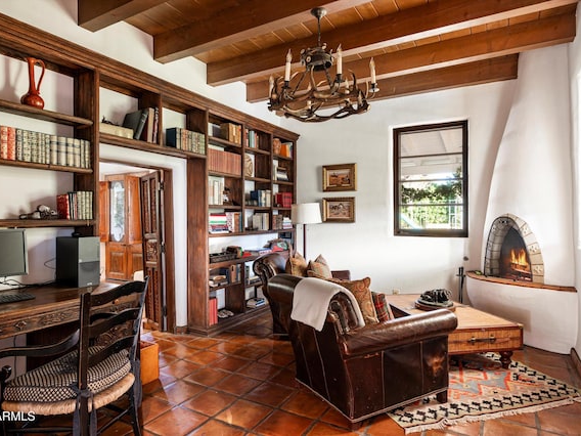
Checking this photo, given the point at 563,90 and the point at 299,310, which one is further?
the point at 563,90

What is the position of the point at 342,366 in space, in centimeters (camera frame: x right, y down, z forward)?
(32, 92, 227)

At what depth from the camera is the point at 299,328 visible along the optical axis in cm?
262

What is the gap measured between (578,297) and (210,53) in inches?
174

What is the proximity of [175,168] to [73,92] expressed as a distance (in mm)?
1313

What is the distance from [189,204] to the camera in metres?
4.29

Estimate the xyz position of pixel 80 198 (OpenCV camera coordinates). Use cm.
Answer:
(-165, -16, 288)

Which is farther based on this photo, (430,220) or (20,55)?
(430,220)

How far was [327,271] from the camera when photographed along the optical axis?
11.7 ft

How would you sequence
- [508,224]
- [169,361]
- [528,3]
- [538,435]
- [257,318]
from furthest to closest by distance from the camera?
[257,318], [508,224], [169,361], [528,3], [538,435]

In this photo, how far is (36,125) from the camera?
2809 mm

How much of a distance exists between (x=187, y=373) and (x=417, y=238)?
11.2 ft

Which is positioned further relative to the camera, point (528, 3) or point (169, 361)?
point (169, 361)

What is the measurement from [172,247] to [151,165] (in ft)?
3.20

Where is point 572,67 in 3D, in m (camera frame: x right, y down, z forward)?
(2.61, -1.40, 3.42)

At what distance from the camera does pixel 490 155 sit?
463 cm

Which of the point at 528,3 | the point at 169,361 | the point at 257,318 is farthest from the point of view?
the point at 257,318

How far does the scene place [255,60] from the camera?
13.3ft

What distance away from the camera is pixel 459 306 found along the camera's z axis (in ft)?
12.3

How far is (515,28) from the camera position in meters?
3.51

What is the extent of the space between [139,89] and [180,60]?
0.70 meters

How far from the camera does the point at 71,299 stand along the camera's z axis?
2398mm

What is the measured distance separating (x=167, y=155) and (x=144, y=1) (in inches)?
64.7
